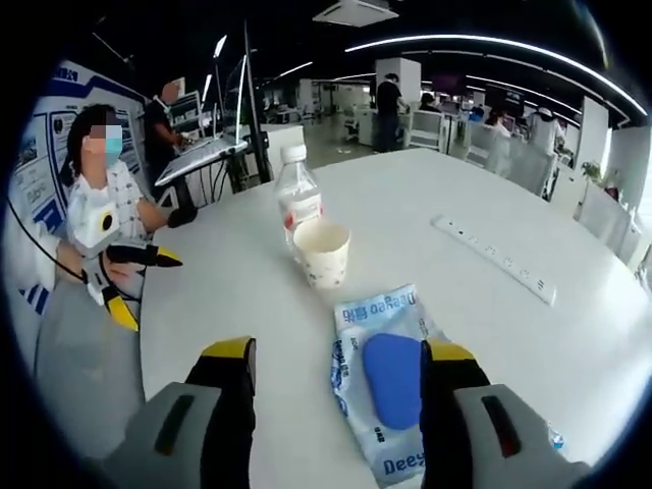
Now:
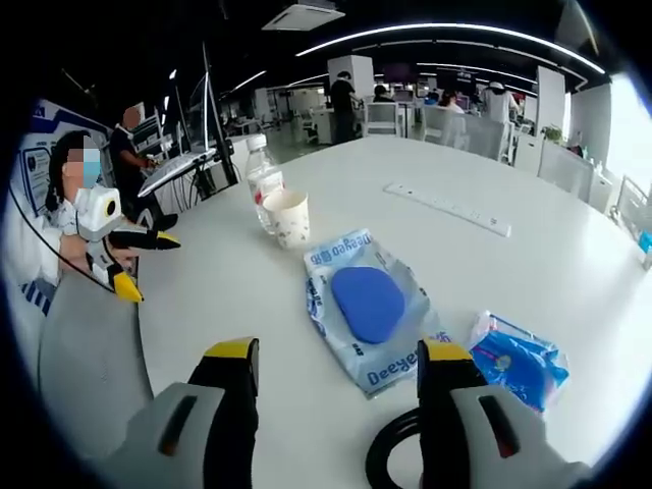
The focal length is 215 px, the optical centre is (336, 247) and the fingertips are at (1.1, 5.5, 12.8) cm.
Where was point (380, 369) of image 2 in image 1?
[398, 458]
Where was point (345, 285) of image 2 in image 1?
[379, 356]
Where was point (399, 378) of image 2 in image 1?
[416, 472]
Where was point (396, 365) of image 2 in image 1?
[416, 458]
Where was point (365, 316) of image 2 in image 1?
[393, 397]
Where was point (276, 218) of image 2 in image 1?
[308, 259]
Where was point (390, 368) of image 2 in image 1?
[409, 460]
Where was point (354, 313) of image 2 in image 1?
[382, 391]
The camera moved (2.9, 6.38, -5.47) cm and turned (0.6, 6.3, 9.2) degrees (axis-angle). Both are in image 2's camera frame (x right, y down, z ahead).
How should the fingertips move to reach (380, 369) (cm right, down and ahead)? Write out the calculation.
In image 1: (398, 458)
Lens distortion: too large to triangulate
Estimated depth ≈ 17.4 cm
Right of the camera ≈ 4.1 cm
Down from the camera ≈ 11.3 cm
From the fingertips = (right, down, depth) - fingertips = (4.1, 11.3, 17.4) - (1.1, 5.5, 12.8) = (3.0, 5.8, 4.6) cm
Between the fingers? no
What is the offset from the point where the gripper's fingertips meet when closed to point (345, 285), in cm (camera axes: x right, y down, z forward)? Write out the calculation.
In image 1: (379, 356)
Lens distortion: too large to triangulate
Estimated depth ≈ 25.8 cm
Right of the camera = (x - centre x) · depth / focal length = (345 - 336) · 25.8 / 215 = 1.1 cm
Down from the camera = (y - centre y) · depth / focal length = (285 - 247) · 25.8 / 215 = 4.6 cm
From the fingertips = (right, down, depth) - fingertips = (1.1, 4.6, 25.8) - (1.1, 5.5, 12.8) = (0.0, -0.9, 13.0) cm
Between the fingers? no
